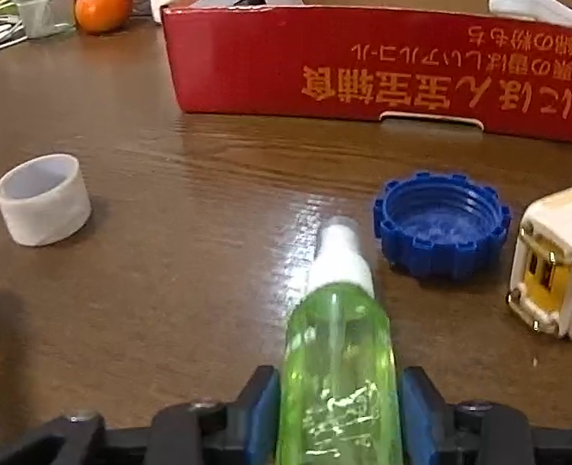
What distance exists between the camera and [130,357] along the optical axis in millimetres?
194

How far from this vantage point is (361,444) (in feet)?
0.361

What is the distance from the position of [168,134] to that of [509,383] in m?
0.249

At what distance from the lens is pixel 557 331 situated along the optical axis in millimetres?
179

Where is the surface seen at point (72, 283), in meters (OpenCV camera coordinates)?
(-0.092, 0.021, 0.231)

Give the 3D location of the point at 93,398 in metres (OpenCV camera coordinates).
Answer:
(-0.066, 0.055, 0.180)

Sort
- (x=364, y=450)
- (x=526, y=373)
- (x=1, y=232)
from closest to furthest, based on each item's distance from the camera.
(x=364, y=450) → (x=526, y=373) → (x=1, y=232)

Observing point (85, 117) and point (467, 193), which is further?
point (85, 117)

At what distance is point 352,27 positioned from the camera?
0.963ft

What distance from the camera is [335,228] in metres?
0.212

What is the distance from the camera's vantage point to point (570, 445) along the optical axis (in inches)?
3.22

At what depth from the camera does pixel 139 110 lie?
1.232 ft

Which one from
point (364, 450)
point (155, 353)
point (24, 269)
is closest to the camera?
point (364, 450)

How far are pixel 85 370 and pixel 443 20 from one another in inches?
9.34

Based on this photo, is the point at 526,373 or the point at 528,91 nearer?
the point at 526,373

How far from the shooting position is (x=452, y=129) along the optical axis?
0.316m

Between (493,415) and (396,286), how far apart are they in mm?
124

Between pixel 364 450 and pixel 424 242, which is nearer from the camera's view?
pixel 364 450

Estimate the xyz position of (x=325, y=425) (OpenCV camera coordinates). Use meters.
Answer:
(0.008, 0.041, 0.115)

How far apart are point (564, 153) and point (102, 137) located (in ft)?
0.914

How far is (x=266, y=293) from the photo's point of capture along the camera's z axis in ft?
0.711

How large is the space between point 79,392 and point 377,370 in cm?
10.9

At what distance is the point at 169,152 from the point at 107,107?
0.103 metres
